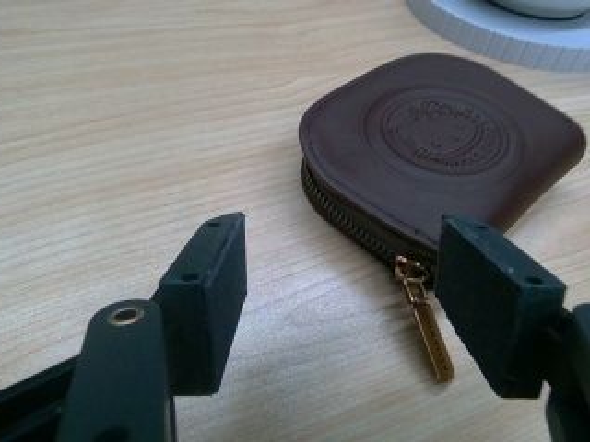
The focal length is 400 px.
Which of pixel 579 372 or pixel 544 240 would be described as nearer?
pixel 579 372

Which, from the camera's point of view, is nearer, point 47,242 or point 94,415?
point 94,415

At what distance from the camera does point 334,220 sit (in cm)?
15.2

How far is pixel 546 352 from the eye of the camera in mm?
69

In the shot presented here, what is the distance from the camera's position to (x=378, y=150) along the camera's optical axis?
14.7 centimetres

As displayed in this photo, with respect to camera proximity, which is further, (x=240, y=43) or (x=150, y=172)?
(x=240, y=43)

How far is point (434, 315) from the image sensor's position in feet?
0.42

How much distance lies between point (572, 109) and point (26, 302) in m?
0.27

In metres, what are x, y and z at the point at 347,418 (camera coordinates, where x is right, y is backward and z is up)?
(0.015, -0.115, -0.058)

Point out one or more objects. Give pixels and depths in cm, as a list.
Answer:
- brown leather coin pouch [443, 150]: 14.8 cm

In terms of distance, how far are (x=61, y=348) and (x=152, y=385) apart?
3.61 inches

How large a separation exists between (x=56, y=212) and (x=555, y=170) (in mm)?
194

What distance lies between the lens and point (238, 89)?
212mm

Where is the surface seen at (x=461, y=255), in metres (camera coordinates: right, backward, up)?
(0.036, -0.086, -0.007)

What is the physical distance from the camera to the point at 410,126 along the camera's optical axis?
15.6 centimetres

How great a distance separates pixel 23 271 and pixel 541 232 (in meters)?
0.20

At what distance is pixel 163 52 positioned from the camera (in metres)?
0.23

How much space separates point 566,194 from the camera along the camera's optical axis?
0.572 ft
